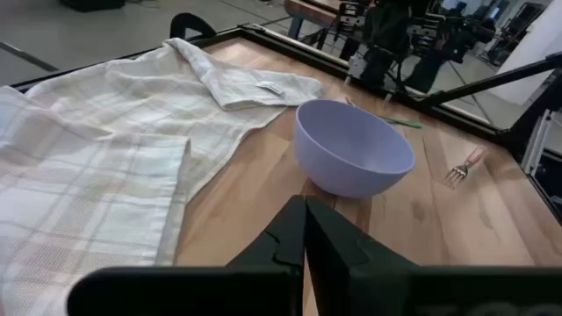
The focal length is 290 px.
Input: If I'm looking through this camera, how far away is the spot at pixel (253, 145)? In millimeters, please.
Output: 389 mm.
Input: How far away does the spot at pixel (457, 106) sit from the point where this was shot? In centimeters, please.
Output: 79.5 cm.
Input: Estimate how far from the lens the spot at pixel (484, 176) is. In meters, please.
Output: 0.525 m.
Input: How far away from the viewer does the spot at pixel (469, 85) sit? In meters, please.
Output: 0.645 m.
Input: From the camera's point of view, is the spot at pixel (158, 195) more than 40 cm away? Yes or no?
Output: No.
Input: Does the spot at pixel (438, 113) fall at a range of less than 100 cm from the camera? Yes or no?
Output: Yes.
